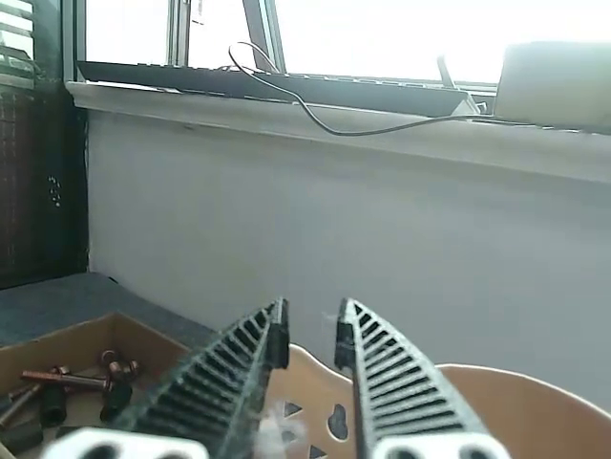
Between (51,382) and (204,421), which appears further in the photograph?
(51,382)

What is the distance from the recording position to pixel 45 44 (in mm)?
558

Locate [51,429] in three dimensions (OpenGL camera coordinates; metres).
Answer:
(-0.209, -0.157, -0.338)

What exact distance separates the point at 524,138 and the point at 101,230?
1.898 ft

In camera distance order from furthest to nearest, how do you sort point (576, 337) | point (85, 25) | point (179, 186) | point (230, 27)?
point (230, 27) → point (85, 25) → point (179, 186) → point (576, 337)

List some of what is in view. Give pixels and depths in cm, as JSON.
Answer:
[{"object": "cup", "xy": [535, 403], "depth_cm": 14.2}]

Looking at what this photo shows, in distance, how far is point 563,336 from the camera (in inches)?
12.99

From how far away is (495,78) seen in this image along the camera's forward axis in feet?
2.24

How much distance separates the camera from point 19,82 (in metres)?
0.55

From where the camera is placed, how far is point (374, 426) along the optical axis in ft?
0.27

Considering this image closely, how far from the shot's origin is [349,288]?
1.400 ft

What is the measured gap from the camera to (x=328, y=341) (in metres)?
0.45

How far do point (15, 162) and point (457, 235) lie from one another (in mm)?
562

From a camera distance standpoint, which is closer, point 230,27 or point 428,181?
point 428,181

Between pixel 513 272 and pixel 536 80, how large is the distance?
144mm

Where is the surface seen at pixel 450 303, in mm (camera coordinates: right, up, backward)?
(116, -64, -375)

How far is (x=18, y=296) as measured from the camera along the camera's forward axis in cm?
55.6

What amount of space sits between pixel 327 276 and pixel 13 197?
0.45 metres
